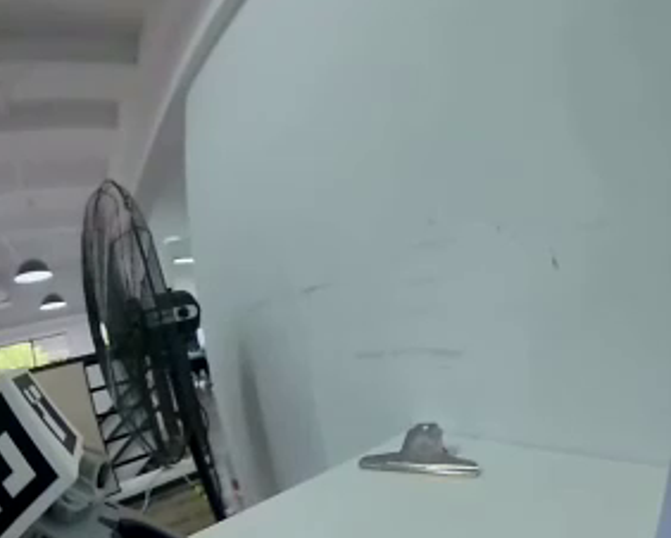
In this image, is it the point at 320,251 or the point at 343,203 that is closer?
the point at 343,203

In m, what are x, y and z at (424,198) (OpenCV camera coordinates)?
(0.149, -0.125, 0.624)

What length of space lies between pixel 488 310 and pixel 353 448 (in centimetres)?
53.3

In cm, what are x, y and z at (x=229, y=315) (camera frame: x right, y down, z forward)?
(-42.5, 17.3, 148.0)

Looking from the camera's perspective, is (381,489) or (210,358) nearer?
(381,489)

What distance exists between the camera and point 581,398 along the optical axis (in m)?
0.37

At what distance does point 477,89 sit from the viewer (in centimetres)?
53.8

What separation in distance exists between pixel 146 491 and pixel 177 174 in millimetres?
2501

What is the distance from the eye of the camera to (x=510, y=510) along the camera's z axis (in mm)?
296

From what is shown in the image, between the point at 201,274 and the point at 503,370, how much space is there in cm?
157.6

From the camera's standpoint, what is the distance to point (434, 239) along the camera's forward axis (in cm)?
60.4

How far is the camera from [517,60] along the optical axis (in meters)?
0.48

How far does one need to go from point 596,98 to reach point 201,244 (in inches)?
65.55

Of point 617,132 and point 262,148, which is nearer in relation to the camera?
point 617,132

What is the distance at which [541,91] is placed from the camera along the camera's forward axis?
0.45 m

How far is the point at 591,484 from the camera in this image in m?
0.29

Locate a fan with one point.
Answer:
(136, 358)

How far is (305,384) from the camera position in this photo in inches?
39.26
